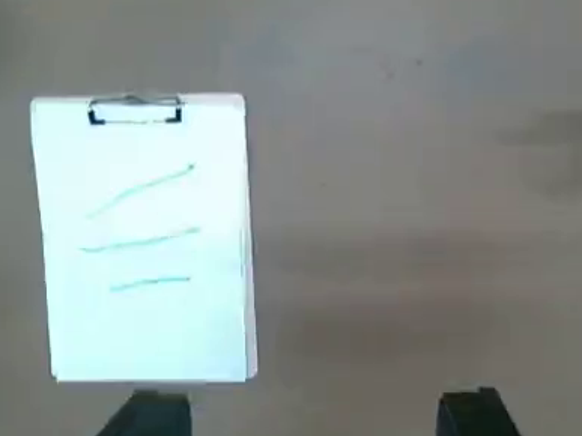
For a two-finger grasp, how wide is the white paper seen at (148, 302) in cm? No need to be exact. 22
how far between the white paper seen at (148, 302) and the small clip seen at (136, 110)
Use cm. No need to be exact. 21
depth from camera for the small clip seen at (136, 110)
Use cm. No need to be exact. 60
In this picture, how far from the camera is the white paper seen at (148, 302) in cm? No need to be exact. 63
